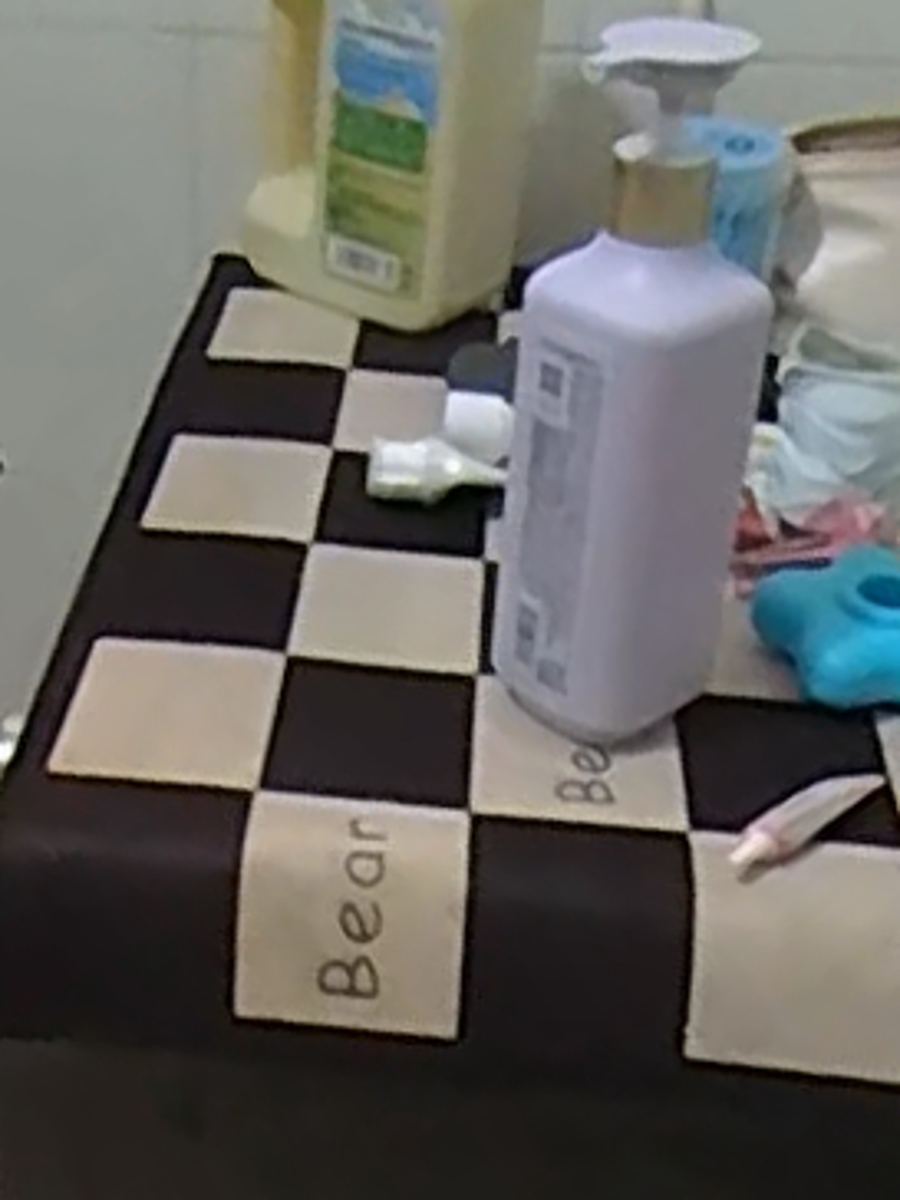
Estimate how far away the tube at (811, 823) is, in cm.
67.2
